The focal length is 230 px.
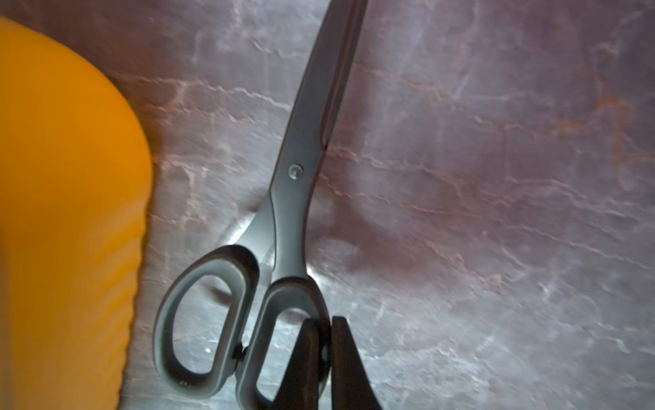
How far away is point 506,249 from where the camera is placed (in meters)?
0.113

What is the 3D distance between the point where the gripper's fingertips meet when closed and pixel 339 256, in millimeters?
34

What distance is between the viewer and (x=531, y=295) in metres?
0.119

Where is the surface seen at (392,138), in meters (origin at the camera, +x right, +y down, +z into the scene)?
(0.030, -0.026, 0.100)

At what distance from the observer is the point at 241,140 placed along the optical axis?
0.101 meters

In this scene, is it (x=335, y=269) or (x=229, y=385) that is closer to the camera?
(x=335, y=269)

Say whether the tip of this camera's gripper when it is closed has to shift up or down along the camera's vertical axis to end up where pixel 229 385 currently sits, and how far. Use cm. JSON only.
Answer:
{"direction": "down", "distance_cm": 5.1}

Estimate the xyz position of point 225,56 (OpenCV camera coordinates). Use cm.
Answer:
(-4.0, -5.5, 9.3)

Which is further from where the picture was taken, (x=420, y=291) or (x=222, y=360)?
(x=420, y=291)

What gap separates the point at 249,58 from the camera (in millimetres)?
93

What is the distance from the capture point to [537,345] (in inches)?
5.02

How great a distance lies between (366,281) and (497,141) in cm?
8.5

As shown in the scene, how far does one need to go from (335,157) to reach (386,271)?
0.196 ft

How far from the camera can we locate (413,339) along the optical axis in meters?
0.128

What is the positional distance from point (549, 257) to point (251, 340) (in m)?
0.144

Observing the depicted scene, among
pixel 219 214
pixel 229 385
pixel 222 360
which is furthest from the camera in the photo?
pixel 229 385

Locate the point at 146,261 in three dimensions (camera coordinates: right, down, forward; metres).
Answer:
(-0.090, 0.028, 0.117)

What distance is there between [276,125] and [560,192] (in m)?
0.132

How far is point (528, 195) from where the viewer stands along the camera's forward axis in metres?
0.106

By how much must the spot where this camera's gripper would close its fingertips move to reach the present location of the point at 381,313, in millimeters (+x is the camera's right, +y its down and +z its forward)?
(30, 4, 28)

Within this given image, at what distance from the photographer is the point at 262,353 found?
0.087 meters

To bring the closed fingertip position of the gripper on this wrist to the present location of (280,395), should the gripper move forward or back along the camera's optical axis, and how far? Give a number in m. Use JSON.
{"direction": "back", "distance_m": 0.035}

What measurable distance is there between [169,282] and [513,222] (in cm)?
17.4

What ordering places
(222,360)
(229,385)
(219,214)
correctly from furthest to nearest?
(229,385) → (219,214) → (222,360)

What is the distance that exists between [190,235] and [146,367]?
0.089m

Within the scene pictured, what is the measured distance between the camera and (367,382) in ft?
0.207
